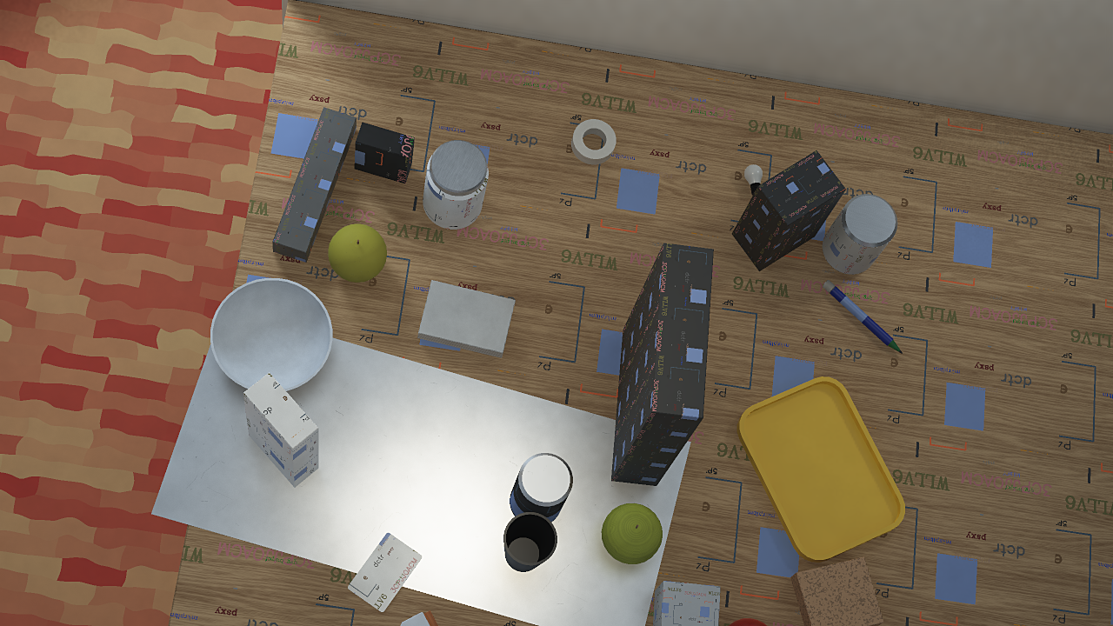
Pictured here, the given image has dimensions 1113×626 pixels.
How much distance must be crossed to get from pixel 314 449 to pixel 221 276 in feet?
3.315

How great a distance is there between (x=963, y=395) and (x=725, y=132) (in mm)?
475

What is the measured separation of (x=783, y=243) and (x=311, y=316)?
612 mm

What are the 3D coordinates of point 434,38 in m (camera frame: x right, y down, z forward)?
(-0.166, -0.373, 2.593)

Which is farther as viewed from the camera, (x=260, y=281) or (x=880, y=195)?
(x=880, y=195)

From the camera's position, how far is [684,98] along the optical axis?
8.554 feet

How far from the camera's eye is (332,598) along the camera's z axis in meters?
2.330

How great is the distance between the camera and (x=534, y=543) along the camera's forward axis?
7.797 feet

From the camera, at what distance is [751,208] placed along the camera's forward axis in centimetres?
244.7

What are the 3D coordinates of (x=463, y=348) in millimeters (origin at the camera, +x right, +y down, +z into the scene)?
(-119, 45, 2449)

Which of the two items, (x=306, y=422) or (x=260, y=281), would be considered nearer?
(x=306, y=422)

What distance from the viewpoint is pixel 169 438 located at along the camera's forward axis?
312.1cm

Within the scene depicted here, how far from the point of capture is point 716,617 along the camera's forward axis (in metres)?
2.311

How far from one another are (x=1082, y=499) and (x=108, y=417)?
5.102ft

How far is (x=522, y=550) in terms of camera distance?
2.372 meters

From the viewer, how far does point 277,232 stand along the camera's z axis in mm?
2437

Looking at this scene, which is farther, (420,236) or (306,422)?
(420,236)
